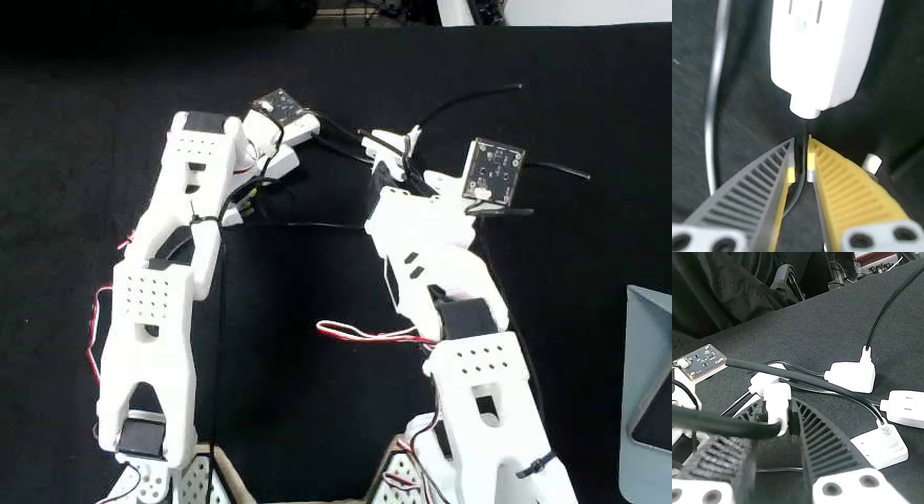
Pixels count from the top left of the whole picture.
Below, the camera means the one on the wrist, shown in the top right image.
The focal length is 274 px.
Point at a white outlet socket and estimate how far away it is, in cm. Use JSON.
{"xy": [825, 29], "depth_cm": 8.0}
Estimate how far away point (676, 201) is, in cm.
12.8
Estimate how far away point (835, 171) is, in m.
0.10
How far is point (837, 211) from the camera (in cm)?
8.3
